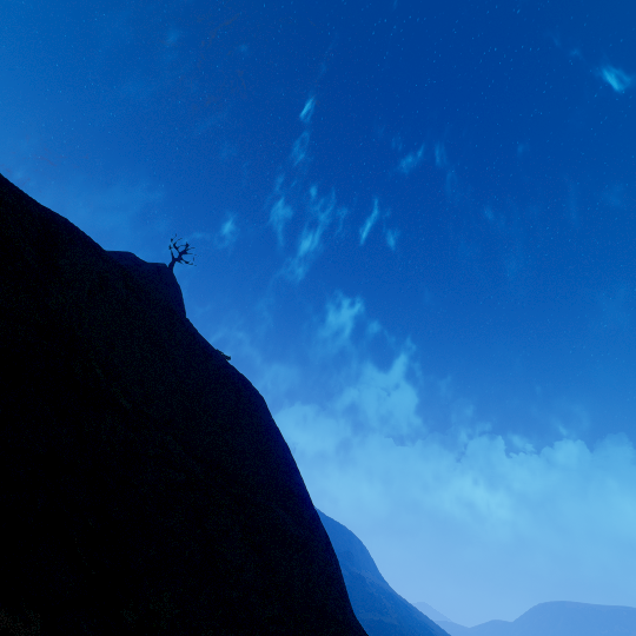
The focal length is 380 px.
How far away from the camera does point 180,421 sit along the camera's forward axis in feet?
51.5

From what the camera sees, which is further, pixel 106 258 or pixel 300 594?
pixel 106 258

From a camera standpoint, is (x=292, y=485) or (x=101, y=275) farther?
(x=292, y=485)

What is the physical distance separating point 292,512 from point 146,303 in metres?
10.7

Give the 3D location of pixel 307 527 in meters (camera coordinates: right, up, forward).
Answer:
(-0.42, -8.80, 15.60)

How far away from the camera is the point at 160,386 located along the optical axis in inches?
581

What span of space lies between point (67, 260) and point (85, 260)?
1141mm

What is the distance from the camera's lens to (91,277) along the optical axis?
1184cm

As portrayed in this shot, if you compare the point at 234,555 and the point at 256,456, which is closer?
the point at 234,555

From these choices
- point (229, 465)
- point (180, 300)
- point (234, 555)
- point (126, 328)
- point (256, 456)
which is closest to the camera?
point (234, 555)

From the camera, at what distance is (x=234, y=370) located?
20.9 meters

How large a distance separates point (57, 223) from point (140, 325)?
511 cm

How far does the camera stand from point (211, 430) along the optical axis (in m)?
16.7

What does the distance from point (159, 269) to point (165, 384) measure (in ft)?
47.9

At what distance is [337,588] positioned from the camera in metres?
14.2

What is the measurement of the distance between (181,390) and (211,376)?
254 centimetres

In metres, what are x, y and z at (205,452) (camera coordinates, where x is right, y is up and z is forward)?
(-4.67, -5.61, 15.43)

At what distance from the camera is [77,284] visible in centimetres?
1096

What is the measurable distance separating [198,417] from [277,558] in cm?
691

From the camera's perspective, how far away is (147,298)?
1608cm

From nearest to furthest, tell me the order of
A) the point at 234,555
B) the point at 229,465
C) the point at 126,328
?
1. the point at 234,555
2. the point at 126,328
3. the point at 229,465

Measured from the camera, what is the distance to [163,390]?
14.8 meters

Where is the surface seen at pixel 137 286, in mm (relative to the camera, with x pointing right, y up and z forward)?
(-7564, 1283, 15711)
